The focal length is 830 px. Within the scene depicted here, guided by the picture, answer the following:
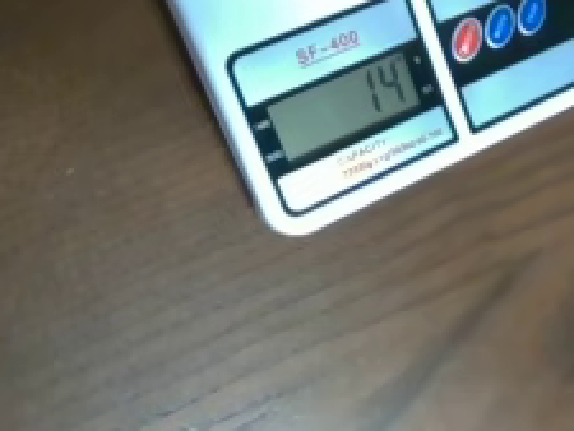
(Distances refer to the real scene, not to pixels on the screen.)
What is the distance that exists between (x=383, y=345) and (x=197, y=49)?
11.9cm

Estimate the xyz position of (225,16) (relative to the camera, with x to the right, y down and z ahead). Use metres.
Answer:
(-0.018, -0.061, 0.257)

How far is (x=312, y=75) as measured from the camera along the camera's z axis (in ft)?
0.874

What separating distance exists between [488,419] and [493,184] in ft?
0.286

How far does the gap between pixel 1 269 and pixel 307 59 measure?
0.113m

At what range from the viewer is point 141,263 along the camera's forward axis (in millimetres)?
271

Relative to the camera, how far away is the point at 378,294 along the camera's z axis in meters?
0.291

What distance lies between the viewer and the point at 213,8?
256mm

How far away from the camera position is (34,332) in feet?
0.858

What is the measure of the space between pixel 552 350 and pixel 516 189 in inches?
2.49

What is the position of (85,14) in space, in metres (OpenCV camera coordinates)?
(-0.062, -0.064, 0.268)

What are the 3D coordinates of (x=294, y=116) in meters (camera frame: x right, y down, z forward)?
(0.003, -0.032, 0.266)

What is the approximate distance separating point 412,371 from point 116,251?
0.110m

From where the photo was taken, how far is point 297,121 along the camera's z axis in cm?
26.6

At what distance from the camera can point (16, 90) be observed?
262 mm

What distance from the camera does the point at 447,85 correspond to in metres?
0.282

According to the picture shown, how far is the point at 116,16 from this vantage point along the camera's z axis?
0.271m
